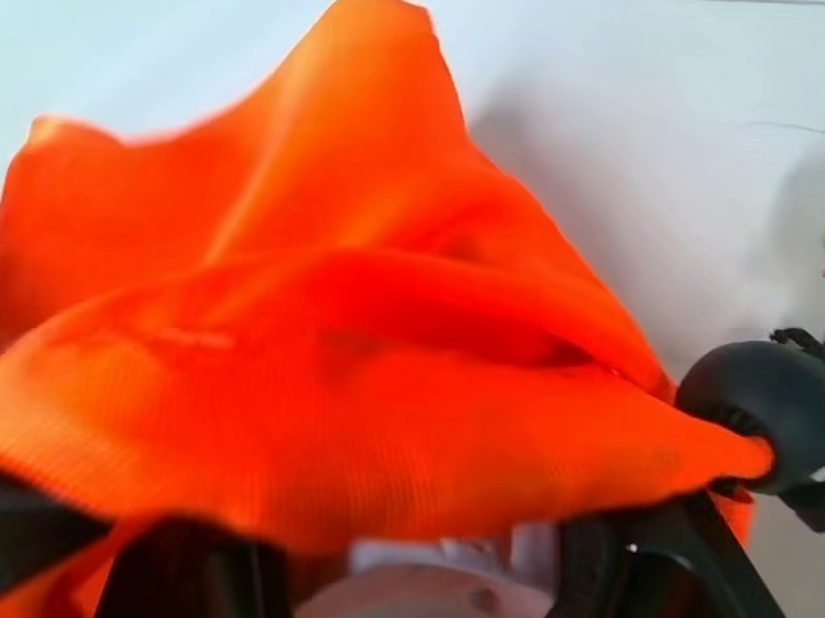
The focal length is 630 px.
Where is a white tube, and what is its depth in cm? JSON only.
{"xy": [426, 591], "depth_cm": 7.2}
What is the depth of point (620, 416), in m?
0.06
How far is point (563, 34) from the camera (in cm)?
22.3
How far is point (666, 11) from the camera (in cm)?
21.2
